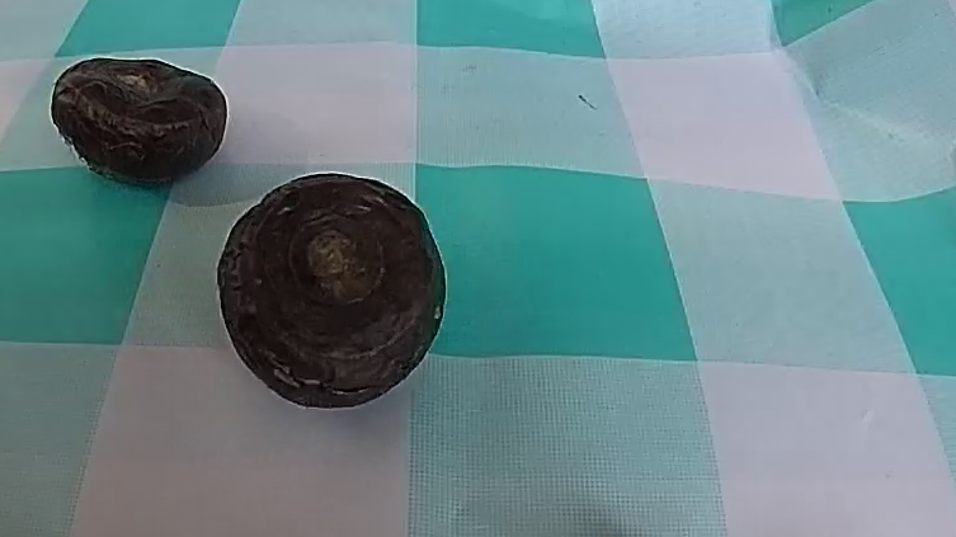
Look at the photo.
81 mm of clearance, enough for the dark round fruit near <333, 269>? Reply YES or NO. YES
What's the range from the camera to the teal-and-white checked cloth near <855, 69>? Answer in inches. 7.1 in
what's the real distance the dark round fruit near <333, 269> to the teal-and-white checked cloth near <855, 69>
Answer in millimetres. 168 mm
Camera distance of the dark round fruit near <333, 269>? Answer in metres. 0.131 m
